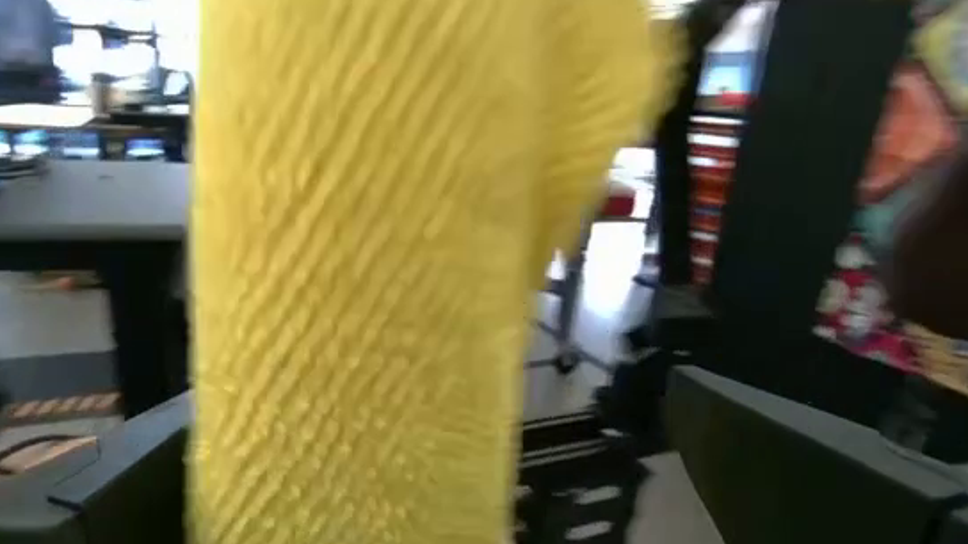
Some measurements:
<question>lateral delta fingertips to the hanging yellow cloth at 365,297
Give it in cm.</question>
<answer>Around 1.5 centimeters to the left.</answer>
